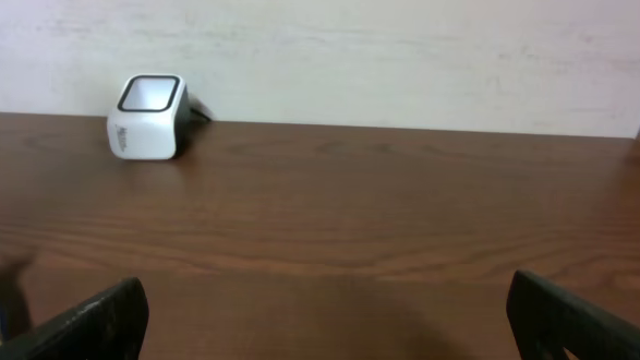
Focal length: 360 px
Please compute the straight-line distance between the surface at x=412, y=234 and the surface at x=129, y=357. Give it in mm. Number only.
321
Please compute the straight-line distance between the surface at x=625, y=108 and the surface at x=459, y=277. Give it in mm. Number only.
514
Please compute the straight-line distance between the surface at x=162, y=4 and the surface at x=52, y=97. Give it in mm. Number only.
264
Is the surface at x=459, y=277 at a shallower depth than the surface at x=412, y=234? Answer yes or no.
yes
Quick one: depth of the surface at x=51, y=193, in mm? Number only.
415
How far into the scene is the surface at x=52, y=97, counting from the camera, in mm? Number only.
600
